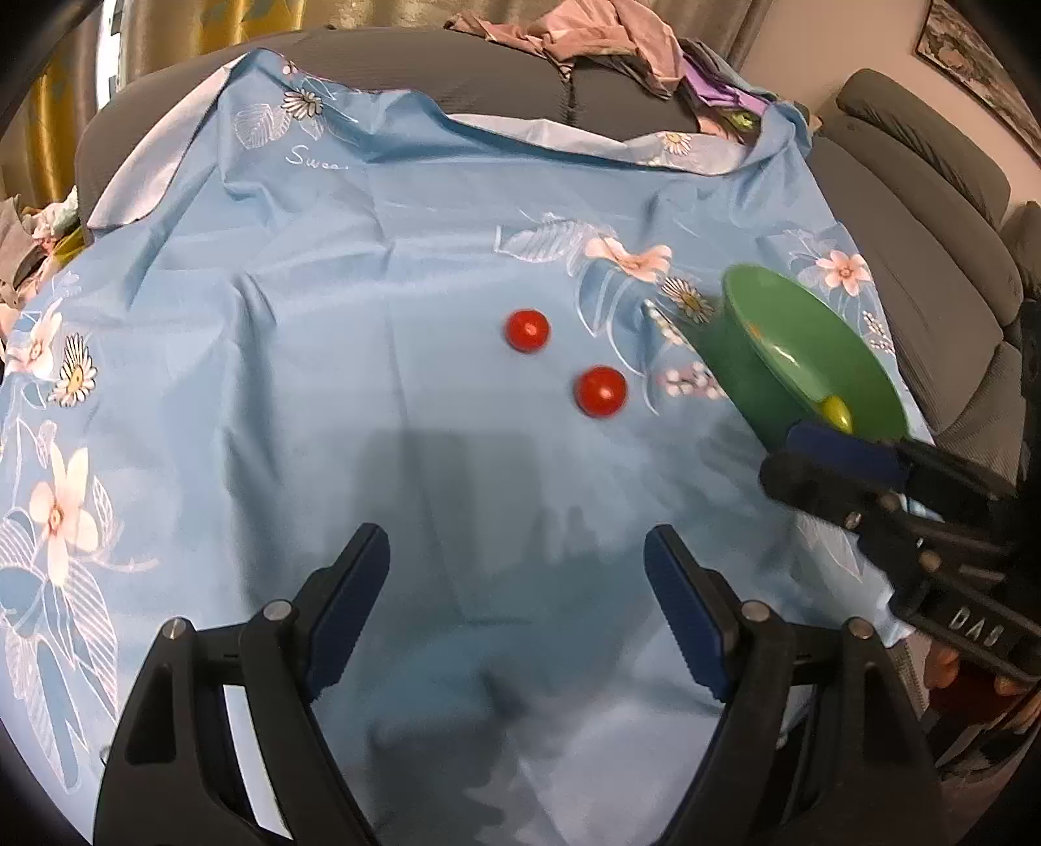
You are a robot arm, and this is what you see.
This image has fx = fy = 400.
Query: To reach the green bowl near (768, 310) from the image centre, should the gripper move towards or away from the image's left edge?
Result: away from
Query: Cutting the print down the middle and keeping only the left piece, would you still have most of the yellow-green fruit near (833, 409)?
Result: no
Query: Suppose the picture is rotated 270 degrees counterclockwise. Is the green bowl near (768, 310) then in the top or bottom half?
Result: bottom
